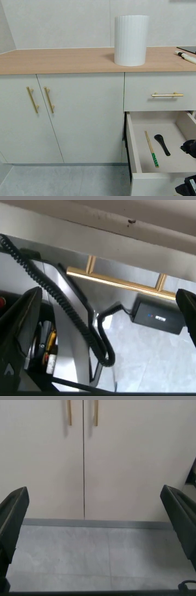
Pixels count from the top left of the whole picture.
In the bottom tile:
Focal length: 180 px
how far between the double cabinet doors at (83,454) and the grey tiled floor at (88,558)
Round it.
51 centimeters
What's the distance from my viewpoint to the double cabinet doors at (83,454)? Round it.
68 centimeters
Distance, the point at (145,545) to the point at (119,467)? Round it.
47 centimeters
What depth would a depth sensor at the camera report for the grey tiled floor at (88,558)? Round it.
88 centimeters
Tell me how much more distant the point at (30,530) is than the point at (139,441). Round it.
33 centimeters
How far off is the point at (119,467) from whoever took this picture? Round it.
72 centimeters
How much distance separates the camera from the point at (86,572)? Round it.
82 centimeters
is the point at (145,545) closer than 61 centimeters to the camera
no
